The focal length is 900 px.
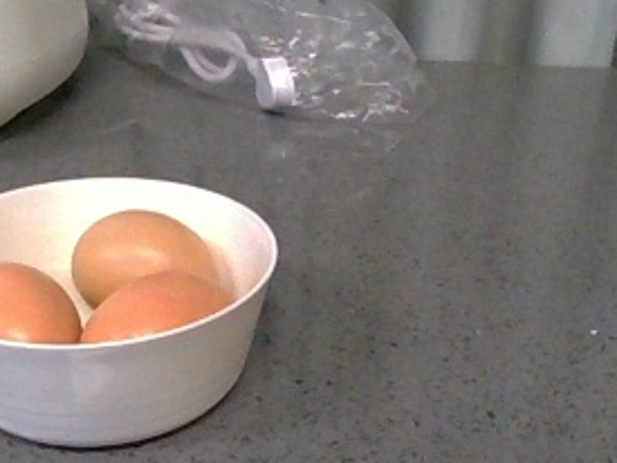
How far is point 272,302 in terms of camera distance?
35.7 cm

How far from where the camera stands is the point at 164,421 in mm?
266

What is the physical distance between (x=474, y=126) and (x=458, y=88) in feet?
0.267

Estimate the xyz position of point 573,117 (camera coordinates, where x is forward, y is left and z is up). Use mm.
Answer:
(589, -169, 71)

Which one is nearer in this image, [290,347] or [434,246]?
[290,347]

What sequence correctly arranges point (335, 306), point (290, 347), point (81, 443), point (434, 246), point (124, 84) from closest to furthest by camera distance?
point (81, 443) → point (290, 347) → point (335, 306) → point (434, 246) → point (124, 84)

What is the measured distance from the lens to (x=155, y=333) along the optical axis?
0.241m

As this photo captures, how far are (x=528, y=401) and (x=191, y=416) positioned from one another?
0.375 ft

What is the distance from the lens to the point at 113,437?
10.26 inches

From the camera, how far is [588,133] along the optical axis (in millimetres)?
563

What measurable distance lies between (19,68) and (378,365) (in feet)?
0.933

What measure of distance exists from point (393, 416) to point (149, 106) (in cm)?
34.0

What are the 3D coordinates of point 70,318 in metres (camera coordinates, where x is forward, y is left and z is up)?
(0.272, 0.074, -0.027)

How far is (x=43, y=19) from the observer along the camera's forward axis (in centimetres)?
50.5

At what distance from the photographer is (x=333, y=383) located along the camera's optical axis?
30.6cm

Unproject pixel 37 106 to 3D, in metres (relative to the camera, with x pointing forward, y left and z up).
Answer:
(0.562, 0.170, 0.077)

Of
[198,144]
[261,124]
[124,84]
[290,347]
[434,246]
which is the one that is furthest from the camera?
[124,84]

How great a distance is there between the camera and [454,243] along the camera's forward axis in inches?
16.24

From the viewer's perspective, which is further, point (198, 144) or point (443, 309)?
point (198, 144)

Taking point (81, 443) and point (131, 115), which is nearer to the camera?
point (81, 443)

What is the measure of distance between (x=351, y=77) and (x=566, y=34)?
23.2 centimetres

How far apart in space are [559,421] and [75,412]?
15.6cm

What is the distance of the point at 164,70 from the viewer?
0.643 m
